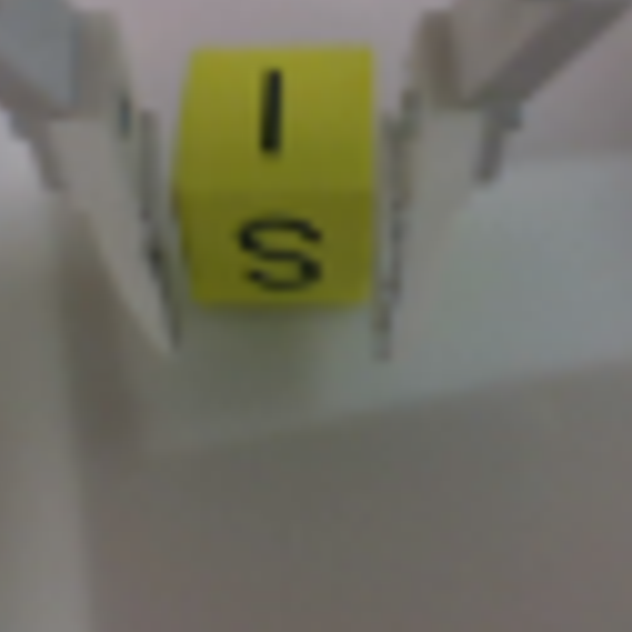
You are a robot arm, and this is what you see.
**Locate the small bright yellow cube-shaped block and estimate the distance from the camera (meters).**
(275, 205), 0.172 meters

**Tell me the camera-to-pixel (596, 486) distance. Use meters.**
0.180 meters

